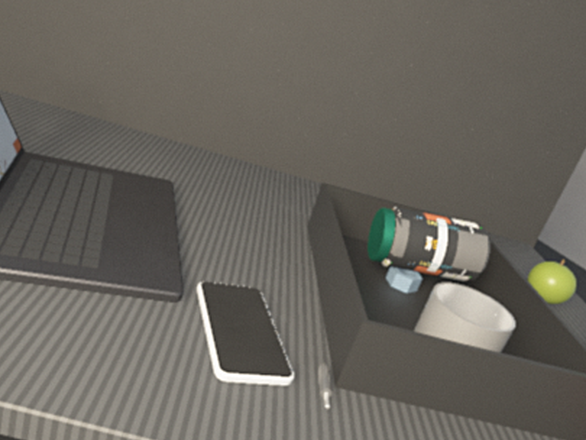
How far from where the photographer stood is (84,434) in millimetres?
391

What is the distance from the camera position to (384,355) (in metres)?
0.51

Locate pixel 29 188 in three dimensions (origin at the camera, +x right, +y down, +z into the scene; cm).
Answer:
(-32.5, -3.8, 66.7)

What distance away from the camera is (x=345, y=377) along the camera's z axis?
1.684 feet

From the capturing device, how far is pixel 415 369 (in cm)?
51.3

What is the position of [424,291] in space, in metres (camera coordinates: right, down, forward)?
(0.182, 0.099, 0.768)

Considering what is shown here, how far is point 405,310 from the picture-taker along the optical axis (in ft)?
2.29

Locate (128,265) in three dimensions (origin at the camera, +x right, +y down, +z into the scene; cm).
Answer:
(-17.5, 4.9, 57.6)

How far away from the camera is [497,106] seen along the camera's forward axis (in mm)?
1040

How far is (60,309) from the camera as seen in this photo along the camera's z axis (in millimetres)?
496

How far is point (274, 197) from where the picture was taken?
940 millimetres

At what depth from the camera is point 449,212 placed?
1.12m
